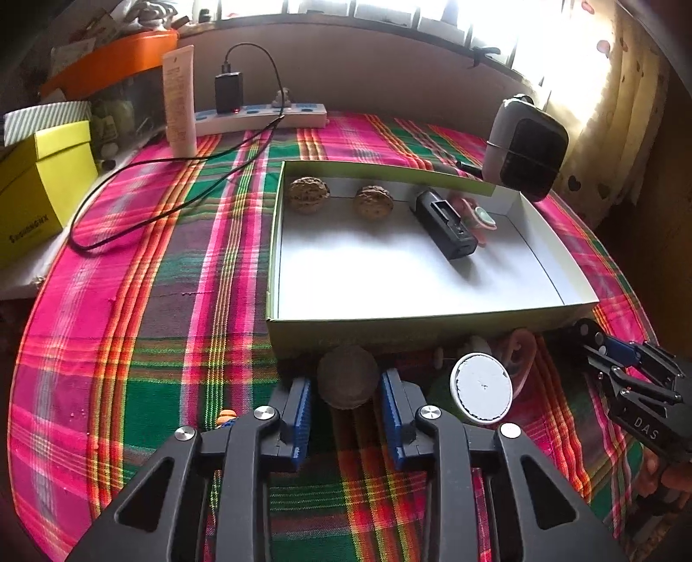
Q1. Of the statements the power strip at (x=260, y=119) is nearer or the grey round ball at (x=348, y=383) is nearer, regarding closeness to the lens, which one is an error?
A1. the power strip is nearer

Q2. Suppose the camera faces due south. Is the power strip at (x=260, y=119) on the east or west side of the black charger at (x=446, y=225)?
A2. east

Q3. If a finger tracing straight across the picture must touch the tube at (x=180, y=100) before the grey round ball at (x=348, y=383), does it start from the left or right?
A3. left

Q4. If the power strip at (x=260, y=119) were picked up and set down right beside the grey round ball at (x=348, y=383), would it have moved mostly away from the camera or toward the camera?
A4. toward the camera

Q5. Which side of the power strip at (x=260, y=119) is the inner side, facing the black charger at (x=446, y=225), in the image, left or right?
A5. right

